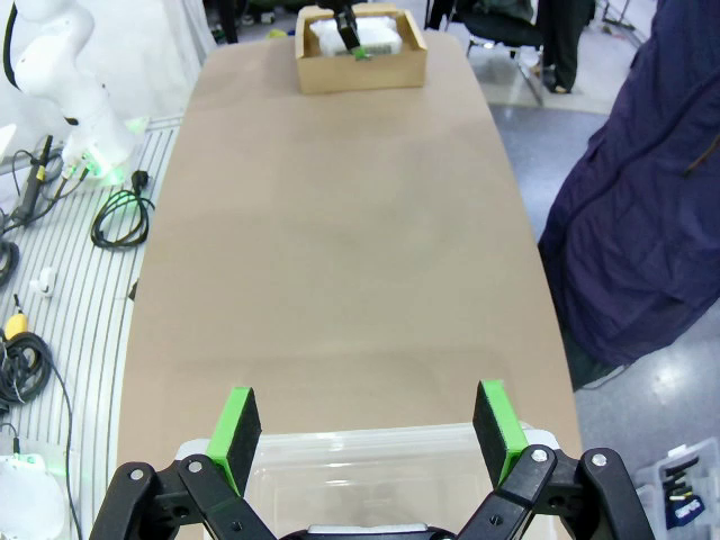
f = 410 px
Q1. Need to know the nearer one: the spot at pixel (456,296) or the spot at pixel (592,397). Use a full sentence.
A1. Of the spot at pixel (592,397) and the spot at pixel (456,296), the one nearer the lens is the spot at pixel (456,296).

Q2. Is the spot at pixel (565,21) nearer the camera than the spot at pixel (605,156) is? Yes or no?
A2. No

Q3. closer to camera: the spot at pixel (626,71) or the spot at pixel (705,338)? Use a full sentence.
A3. Checking the spot at pixel (626,71) against the spot at pixel (705,338), the one with less depth is the spot at pixel (705,338).

